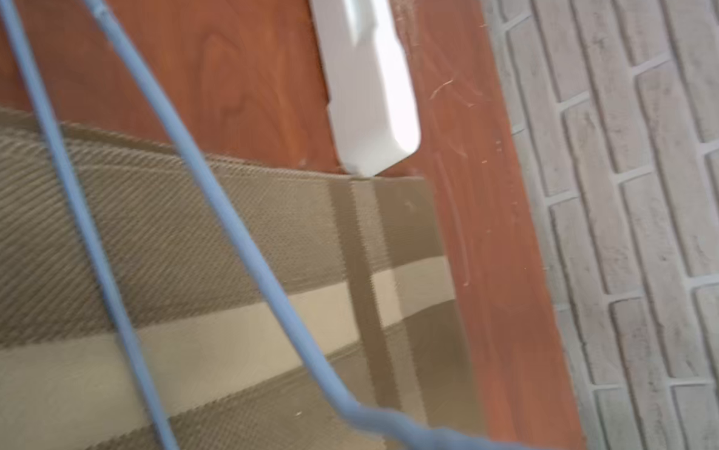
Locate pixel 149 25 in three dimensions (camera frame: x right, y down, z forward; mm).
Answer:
(-89, -78, 184)

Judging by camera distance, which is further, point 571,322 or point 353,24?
point 571,322

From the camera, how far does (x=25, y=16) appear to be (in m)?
0.148

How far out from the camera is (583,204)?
569mm

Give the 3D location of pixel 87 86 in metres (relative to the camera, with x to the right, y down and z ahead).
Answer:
(-0.099, -0.046, 0.156)

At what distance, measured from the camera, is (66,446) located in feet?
0.382

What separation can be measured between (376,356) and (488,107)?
0.384 m

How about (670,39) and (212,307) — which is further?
(670,39)

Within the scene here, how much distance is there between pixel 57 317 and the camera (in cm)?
12.5

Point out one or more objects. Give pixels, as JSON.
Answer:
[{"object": "blue wire hanger", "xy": [236, 231]}]

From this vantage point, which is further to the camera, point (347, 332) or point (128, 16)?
point (347, 332)

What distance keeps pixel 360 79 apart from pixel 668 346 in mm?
512

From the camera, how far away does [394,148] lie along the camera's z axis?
0.248 meters

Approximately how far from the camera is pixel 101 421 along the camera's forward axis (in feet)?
0.410

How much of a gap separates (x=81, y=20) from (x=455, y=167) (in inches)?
11.96

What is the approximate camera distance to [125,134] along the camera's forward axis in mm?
161

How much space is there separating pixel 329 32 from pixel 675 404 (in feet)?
1.881

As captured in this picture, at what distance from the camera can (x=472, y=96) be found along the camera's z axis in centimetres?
48.5
